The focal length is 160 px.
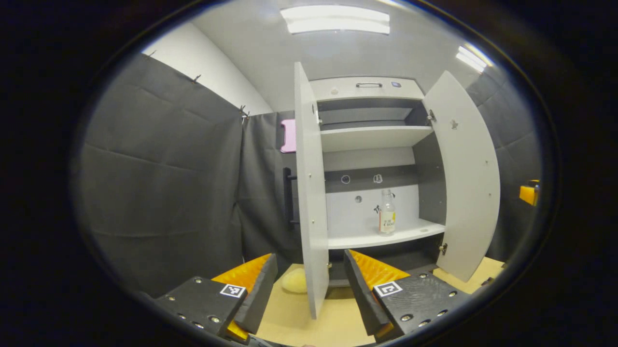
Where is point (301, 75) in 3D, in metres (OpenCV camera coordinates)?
(-0.019, -0.299, 0.323)

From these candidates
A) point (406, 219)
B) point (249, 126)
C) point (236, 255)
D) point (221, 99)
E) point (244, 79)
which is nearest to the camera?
point (406, 219)

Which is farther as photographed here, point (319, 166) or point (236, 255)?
point (236, 255)

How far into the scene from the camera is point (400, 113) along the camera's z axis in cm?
65.3

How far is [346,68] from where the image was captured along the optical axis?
1.751 m

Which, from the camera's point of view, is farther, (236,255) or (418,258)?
(236,255)

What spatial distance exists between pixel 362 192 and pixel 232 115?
1230mm

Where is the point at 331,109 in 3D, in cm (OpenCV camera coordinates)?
(10.2, -34.5, 63.1)

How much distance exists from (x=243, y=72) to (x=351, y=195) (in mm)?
2554

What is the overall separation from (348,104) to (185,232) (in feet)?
3.494

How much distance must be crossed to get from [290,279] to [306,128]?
28.00 inches

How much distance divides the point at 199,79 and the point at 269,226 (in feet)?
5.757

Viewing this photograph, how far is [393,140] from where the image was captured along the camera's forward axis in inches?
24.90

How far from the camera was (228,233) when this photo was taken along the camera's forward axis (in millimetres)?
857

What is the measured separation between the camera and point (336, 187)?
79.7 cm

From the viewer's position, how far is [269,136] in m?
1.208

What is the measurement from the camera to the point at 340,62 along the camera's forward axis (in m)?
1.631

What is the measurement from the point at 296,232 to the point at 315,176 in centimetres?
75.6

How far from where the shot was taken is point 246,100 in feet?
6.441

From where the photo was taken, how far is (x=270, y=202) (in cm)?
103.8

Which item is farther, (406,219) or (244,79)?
(244,79)

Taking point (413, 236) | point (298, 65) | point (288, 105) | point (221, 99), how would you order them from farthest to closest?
point (288, 105) > point (221, 99) > point (413, 236) > point (298, 65)

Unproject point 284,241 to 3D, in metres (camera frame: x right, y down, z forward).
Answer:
(-0.167, 0.509, 0.972)
